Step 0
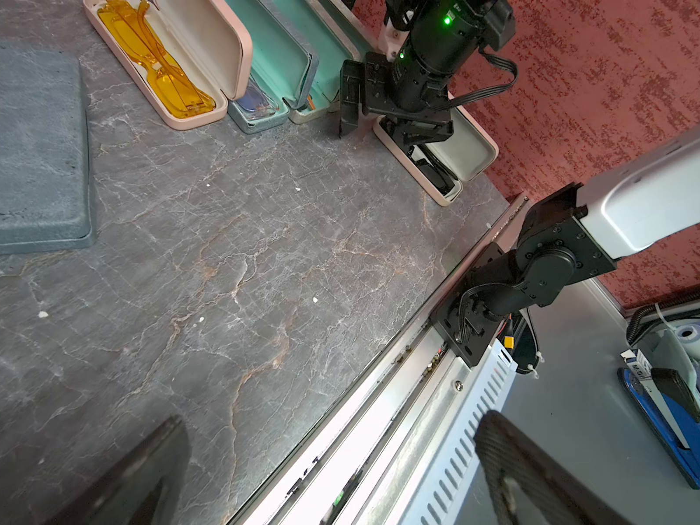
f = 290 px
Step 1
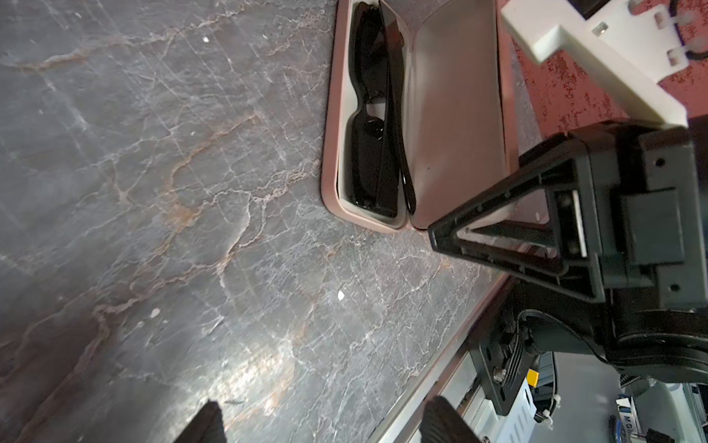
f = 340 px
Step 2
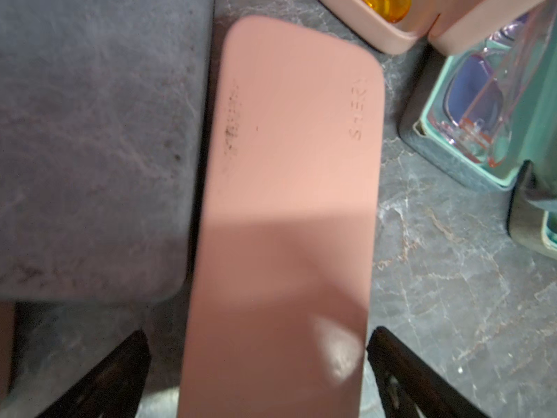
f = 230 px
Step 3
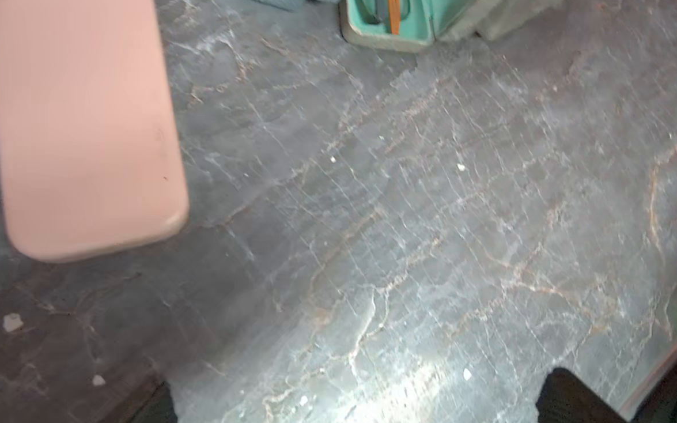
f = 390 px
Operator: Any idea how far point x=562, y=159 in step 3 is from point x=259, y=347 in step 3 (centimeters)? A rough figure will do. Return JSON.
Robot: {"answer_cm": 26}
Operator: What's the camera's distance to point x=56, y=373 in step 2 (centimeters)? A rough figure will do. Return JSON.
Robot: {"answer_cm": 9}
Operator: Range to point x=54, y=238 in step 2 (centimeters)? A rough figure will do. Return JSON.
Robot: {"answer_cm": 6}
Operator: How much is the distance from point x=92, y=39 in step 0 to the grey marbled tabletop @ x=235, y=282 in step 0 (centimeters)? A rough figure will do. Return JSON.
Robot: {"answer_cm": 29}
